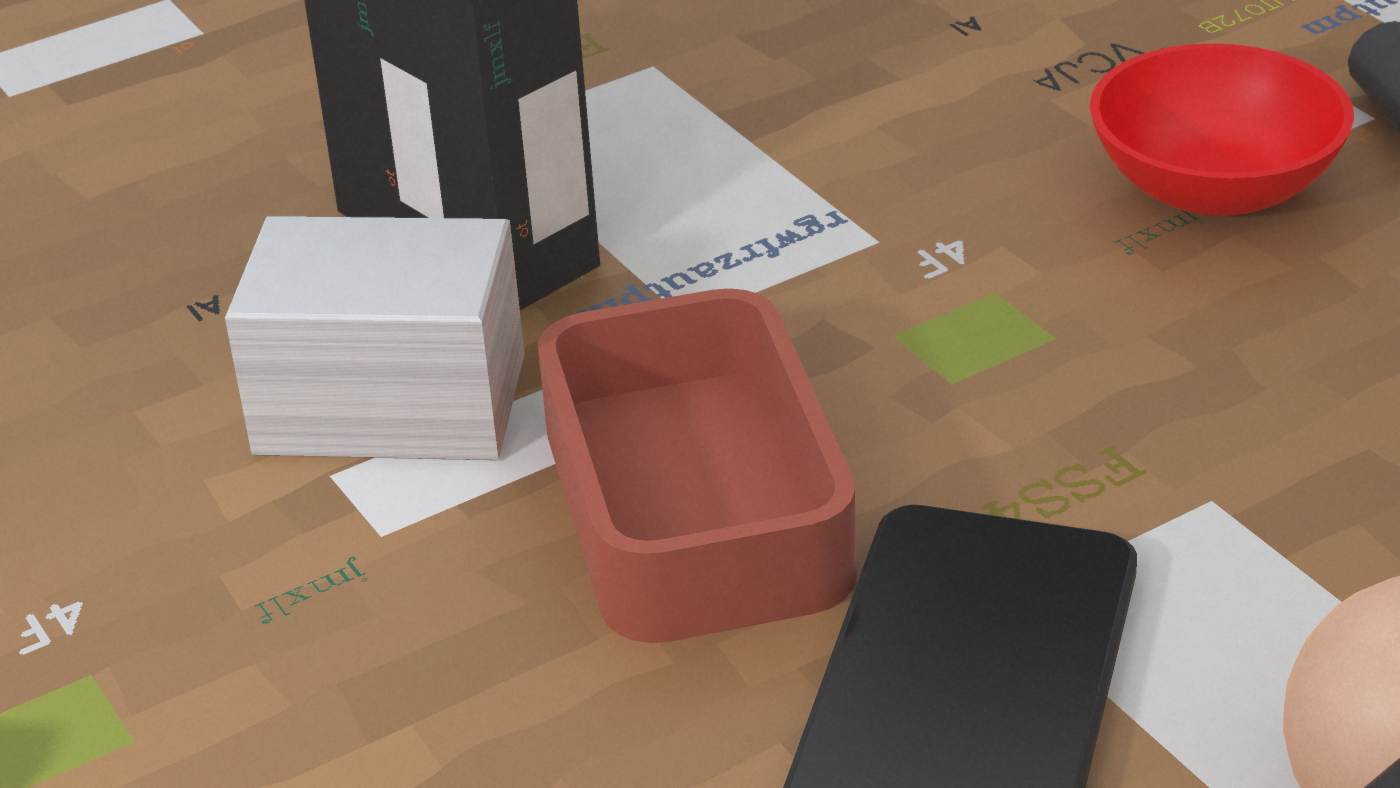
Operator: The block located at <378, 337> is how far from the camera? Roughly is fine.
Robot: Approximately 70 cm
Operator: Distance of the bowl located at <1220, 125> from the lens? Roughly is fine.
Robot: Approximately 84 cm
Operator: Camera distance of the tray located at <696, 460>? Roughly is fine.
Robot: Approximately 72 cm
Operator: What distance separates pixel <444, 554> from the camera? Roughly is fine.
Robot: Approximately 70 cm
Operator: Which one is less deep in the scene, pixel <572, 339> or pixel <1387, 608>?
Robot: Pixel <1387, 608>
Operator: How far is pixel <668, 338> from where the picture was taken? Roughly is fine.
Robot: Approximately 74 cm
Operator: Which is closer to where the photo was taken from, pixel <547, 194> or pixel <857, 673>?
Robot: Pixel <857, 673>
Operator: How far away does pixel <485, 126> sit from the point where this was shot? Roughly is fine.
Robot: Approximately 74 cm
